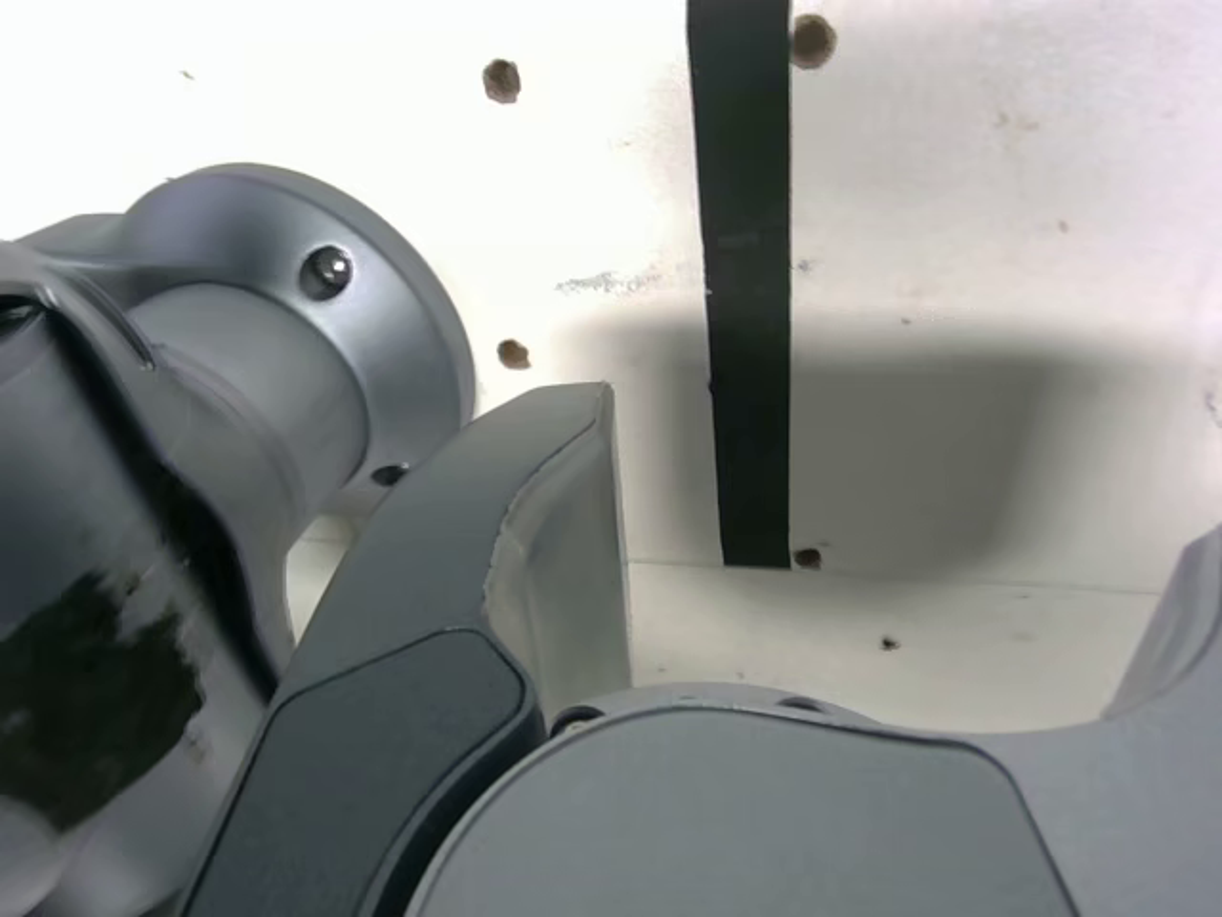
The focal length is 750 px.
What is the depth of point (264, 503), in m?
0.154
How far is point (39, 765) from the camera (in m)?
0.111
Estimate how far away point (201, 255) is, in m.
0.176
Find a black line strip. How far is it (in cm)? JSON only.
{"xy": [736, 37], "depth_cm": 14.6}
